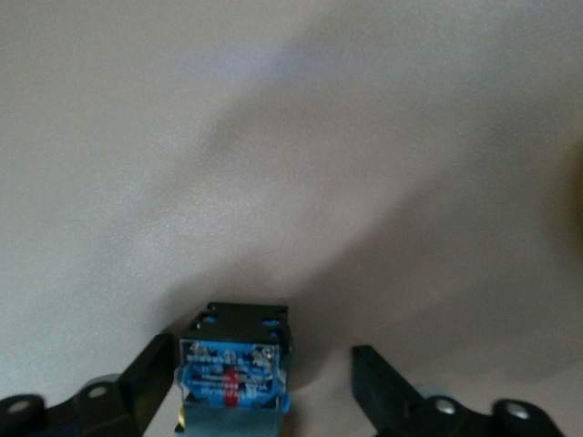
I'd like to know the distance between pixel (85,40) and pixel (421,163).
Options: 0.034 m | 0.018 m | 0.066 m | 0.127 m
0.127 m
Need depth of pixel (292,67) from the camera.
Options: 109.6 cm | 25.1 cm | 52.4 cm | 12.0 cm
12.0 cm
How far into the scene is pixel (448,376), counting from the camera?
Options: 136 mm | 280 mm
136 mm
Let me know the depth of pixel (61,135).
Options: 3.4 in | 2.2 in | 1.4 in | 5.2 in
5.2 in
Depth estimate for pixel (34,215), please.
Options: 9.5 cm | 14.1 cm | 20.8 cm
14.1 cm
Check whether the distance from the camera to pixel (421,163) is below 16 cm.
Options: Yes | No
Yes
